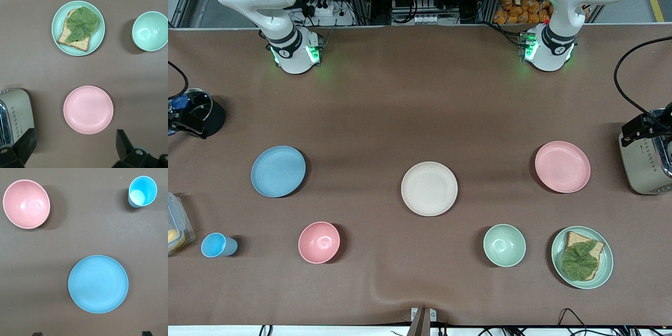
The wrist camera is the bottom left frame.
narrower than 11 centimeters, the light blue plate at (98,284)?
No.

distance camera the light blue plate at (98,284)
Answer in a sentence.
The light blue plate at (98,284) sits 58.4 centimeters from the camera.

